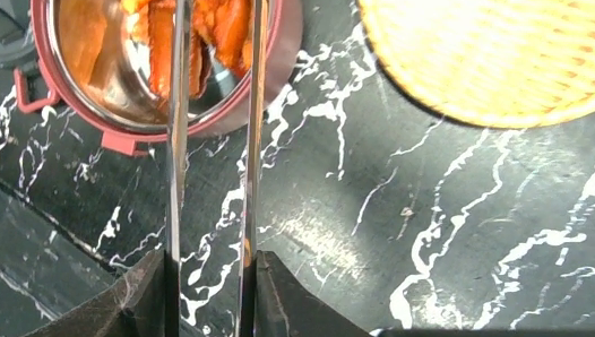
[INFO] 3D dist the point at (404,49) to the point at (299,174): 10.4 cm.
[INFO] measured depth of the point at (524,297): 32.6 cm.
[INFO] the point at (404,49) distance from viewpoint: 30.9 cm.
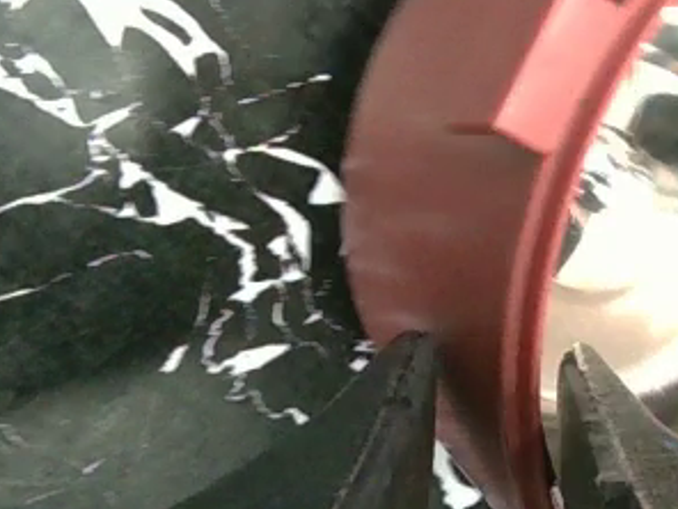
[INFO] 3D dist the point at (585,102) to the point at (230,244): 10.7 cm.
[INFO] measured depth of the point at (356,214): 16.7 cm.
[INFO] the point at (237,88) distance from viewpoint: 19.9 cm.
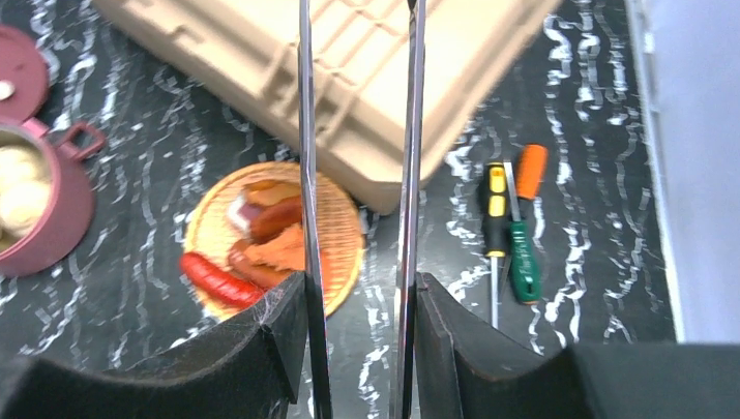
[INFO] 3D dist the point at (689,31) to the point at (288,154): 49.3 cm.
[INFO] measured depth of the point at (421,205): 51.3 cm.
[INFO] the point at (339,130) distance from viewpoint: 31.0 cm.
